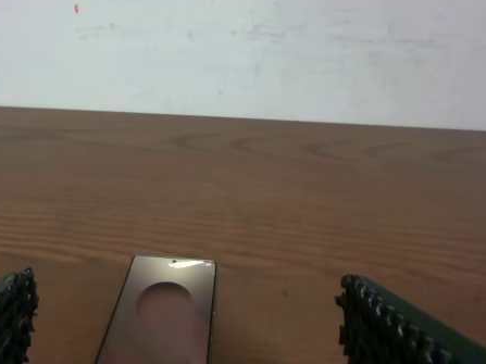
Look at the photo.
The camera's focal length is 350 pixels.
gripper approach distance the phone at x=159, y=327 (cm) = 11.0
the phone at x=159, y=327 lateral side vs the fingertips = left
